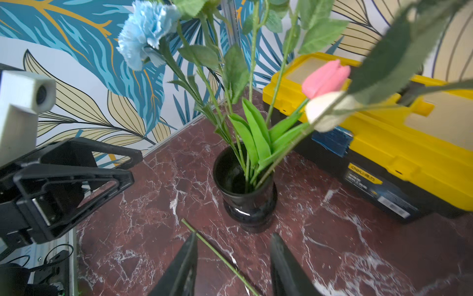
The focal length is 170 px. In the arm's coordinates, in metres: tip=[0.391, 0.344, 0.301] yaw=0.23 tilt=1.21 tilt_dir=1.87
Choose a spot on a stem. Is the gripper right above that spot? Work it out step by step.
Stem: at (248, 286)
Going straight down, the gripper lands at: (259, 287)
Gap right in the picture ≈ -0.019 m
Gap up in the picture ≈ 0.000 m
Picture right, in the arm's axes = (cos(yaw), sin(yaw)) = (cos(0.23), sin(0.23)) = (0.974, 0.228)
Picture up, in the arm's axes = (-sin(yaw), cos(yaw)) = (-0.228, 0.974)
Move = gap right · picture right + gap up · picture up = -0.019 · (0.974, 0.228) + 0.000 · (-0.228, 0.974) = (-0.019, -0.004) m
Goal = tip + move = (0.391, 0.344) + (-0.019, -0.004) = (0.372, 0.340) m
Distance to move = √((-0.019)² + (-0.004)²) = 0.019 m
Lined up (within 0.02 m)? 0.019 < 0.02, so yes
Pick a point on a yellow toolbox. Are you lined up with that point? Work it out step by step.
Yellow toolbox: at (399, 153)
Going straight down, the gripper lands at: (259, 287)
Gap right in the picture ≈ 0.218 m
Gap up in the picture ≈ 0.125 m
Picture right, in the arm's axes = (cos(yaw), sin(yaw)) = (cos(0.23), sin(0.23)) = (0.974, 0.228)
Picture up, in the arm's axes = (-sin(yaw), cos(yaw)) = (-0.228, 0.974)
Move = gap right · picture right + gap up · picture up = 0.218 · (0.974, 0.228) + 0.125 · (-0.228, 0.974) = (0.184, 0.171) m
Goal = tip + move = (0.391, 0.344) + (0.184, 0.171) = (0.575, 0.515) m
Distance to move = √(0.184² + 0.171²) = 0.251 m
Lined up (within 0.02 m)? 0.251 ≥ 0.02, so no
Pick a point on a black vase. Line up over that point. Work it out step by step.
Black vase: at (250, 208)
Going straight down, the gripper lands at: (259, 287)
Gap right in the picture ≈ 0.001 m
Gap up in the picture ≈ 0.082 m
Picture right, in the arm's axes = (cos(yaw), sin(yaw)) = (cos(0.23), sin(0.23)) = (0.974, 0.228)
Picture up, in the arm's axes = (-sin(yaw), cos(yaw)) = (-0.228, 0.974)
Move = gap right · picture right + gap up · picture up = 0.001 · (0.974, 0.228) + 0.082 · (-0.228, 0.974) = (-0.018, 0.080) m
Goal = tip + move = (0.391, 0.344) + (-0.018, 0.080) = (0.373, 0.424) m
Distance to move = √((-0.018)² + 0.080²) = 0.082 m
Already lined up (within 0.02 m)? 0.082 ≥ 0.02, so no
